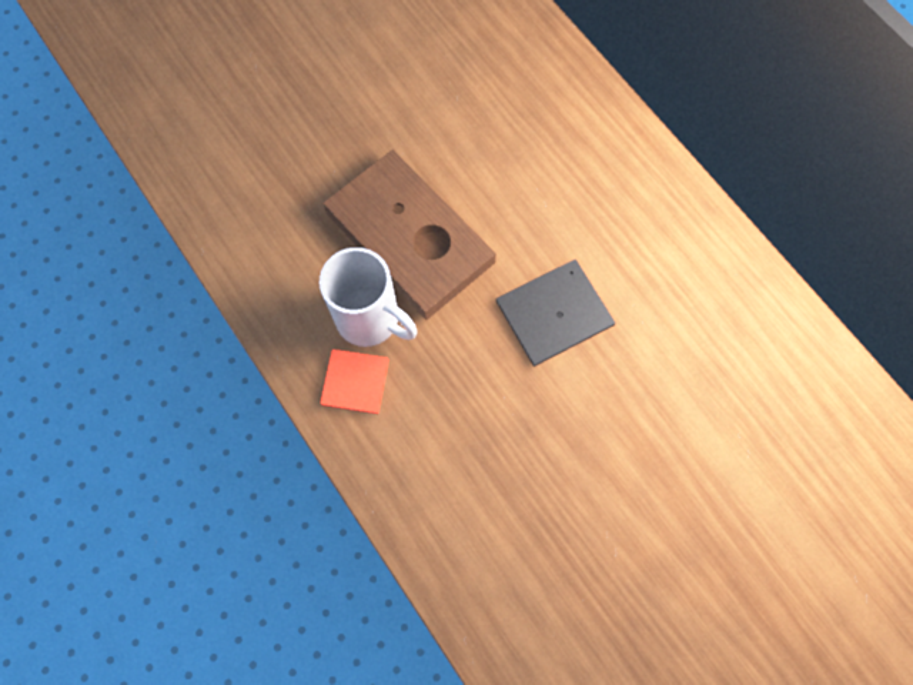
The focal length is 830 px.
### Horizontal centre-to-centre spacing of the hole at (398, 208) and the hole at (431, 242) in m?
0.058 m

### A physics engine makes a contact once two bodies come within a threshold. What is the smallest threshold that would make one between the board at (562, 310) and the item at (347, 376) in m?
0.141 m

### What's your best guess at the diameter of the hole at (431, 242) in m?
0.044 m

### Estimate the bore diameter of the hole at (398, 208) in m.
0.015 m

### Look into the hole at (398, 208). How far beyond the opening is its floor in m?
0.006 m

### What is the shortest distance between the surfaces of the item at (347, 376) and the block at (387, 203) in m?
0.063 m

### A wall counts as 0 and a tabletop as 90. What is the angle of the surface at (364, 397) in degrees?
90°

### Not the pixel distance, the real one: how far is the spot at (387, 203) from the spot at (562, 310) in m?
0.238 m

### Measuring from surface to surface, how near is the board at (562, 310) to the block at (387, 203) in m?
0.035 m

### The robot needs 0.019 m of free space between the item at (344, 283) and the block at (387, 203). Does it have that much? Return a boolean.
false

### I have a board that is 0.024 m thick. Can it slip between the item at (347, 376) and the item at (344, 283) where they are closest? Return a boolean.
false

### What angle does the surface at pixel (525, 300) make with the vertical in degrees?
90°

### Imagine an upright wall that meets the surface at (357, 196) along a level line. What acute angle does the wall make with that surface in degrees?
90°

